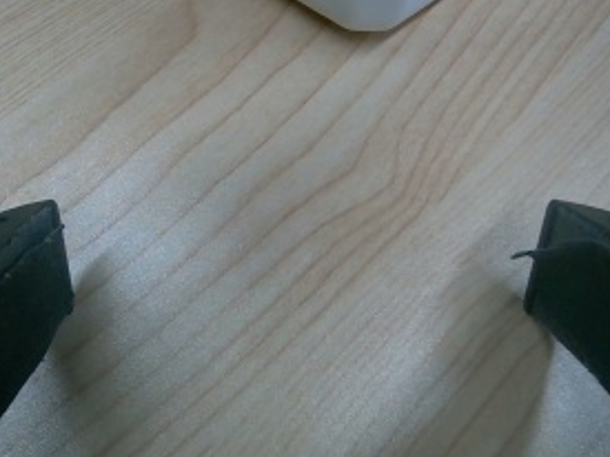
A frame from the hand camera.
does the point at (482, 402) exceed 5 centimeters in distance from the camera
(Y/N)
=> Y
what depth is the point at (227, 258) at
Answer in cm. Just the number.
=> 10.5
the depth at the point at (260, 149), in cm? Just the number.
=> 11.7
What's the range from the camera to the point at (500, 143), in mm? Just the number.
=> 123
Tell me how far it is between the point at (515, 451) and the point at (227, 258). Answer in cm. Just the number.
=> 6.8
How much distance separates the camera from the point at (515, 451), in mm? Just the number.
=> 95
